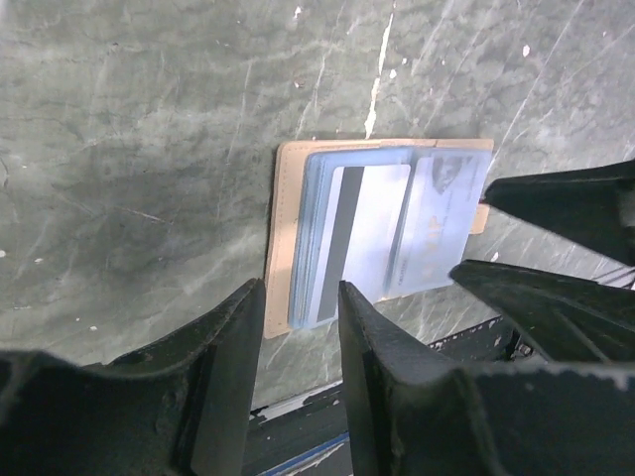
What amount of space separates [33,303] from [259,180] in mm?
96

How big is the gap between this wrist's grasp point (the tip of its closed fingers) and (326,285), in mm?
54

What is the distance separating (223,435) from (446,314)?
26.5 cm

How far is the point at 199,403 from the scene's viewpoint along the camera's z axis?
0.235 ft

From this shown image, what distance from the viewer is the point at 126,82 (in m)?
0.126

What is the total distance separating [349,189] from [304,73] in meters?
0.055

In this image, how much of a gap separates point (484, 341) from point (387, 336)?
1.127 ft

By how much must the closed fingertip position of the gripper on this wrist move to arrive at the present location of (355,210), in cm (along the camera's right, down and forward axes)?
(1.8, -3.3, 4.3)

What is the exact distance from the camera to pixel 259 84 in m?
0.152

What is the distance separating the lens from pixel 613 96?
332 millimetres

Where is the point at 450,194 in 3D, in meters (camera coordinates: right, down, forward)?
(0.081, -0.027, 0.233)

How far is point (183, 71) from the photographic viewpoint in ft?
0.441

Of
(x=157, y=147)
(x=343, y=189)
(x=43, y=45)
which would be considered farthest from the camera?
(x=343, y=189)

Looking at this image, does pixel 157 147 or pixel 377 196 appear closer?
pixel 157 147

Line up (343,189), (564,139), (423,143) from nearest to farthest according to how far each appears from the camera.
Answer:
(343,189) → (423,143) → (564,139)

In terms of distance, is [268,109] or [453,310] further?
[453,310]

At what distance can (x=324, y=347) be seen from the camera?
24.6cm

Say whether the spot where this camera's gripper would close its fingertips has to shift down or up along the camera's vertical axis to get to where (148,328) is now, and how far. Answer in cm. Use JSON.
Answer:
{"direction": "down", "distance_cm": 2.0}

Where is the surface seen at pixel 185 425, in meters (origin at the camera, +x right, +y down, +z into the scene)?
(-0.022, 0.031, 0.064)

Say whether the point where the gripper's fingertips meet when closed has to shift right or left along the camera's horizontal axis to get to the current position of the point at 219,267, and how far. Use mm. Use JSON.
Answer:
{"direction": "left", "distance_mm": 45}

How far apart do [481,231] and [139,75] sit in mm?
253

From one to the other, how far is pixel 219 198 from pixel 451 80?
0.470ft

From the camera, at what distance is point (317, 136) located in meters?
0.177

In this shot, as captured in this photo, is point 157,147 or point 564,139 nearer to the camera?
point 157,147

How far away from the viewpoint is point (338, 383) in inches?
10.59

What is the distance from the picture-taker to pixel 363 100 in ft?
0.603

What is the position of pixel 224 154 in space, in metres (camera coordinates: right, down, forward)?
(-0.037, -0.035, 0.156)
